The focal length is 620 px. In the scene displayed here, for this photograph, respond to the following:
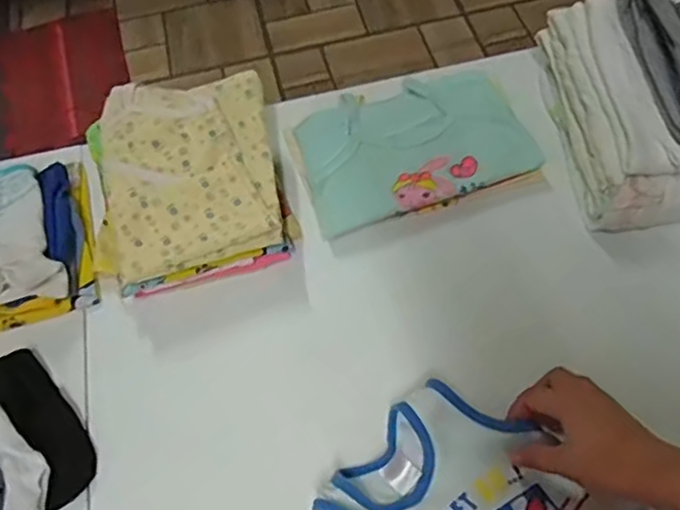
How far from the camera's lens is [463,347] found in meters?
0.65

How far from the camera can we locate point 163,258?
22.75 inches

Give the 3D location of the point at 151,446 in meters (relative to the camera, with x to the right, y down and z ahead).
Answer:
(-0.173, 0.176, 0.575)

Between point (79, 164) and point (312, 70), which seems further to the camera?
point (312, 70)

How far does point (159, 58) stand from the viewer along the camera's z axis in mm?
1909

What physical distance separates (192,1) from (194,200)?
5.541ft

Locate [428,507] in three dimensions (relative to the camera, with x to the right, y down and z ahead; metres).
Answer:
(0.073, 0.208, 0.514)

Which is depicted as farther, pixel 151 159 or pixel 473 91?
pixel 473 91

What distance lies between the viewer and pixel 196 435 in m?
0.59

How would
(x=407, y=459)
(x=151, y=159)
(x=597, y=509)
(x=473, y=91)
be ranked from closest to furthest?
(x=597, y=509), (x=407, y=459), (x=151, y=159), (x=473, y=91)

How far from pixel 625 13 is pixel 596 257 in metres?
0.25

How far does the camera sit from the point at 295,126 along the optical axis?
0.72 m

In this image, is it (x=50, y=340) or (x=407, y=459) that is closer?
(x=407, y=459)

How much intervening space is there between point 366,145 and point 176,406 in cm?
33.5

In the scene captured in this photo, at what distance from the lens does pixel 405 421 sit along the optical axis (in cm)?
54.3

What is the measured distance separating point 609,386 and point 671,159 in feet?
0.75

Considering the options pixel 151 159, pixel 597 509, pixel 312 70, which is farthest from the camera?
pixel 312 70

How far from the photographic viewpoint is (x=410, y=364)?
642 mm

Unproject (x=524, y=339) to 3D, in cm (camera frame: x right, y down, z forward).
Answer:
(19.2, 8.8, 65.1)

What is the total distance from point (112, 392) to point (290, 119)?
0.36 metres

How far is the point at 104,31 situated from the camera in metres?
1.95

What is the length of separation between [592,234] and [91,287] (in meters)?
0.52

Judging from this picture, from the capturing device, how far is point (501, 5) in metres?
1.91
